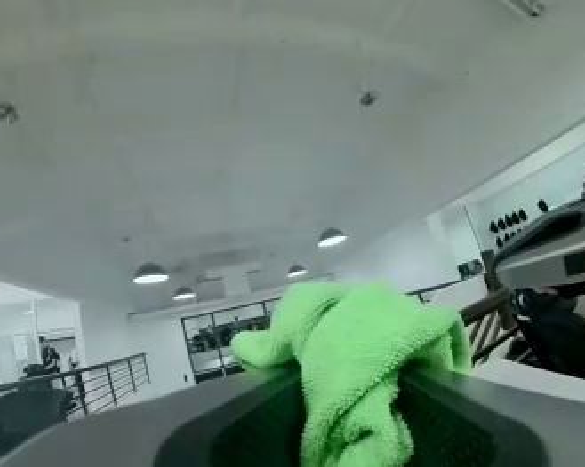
Input: Depth estimate for the point at (267, 98), please. In m, please.
Output: ~3.00 m
Input: What depth would a depth sensor at the camera report for the point at (249, 215)? In m, please.
Output: ~5.52 m
Input: Give an estimate of the distance between the point at (447, 94) and the point at (374, 22). In m, please.
Output: ~1.61 m
Input: Tell me the distance from the camera to the point at (445, 142). In m, please.
Output: ~3.28 m
Input: distance between the point at (552, 52) and the point at (445, 142)? In m, please.
Output: ~1.82 m
Input: please estimate depth for the point at (198, 84)
In m, please.
Output: ~2.63 m
Input: How much distance separates the camera from the point at (552, 52)? In m, please.
Output: ~1.62 m
